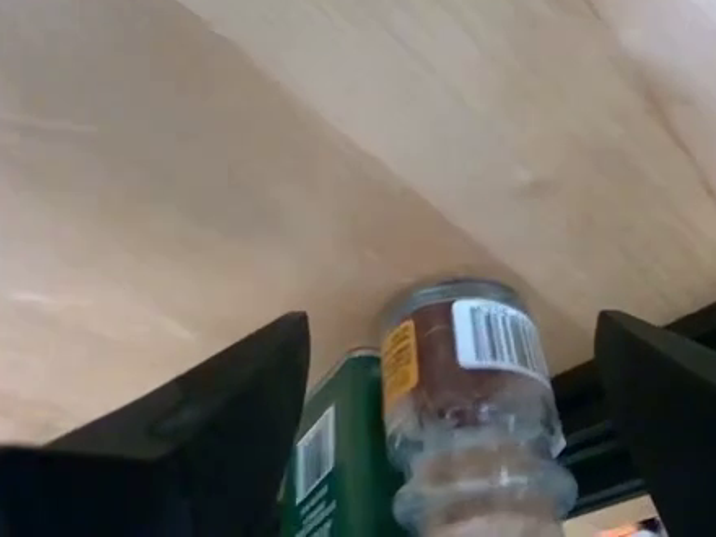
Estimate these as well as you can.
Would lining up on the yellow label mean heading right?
No.
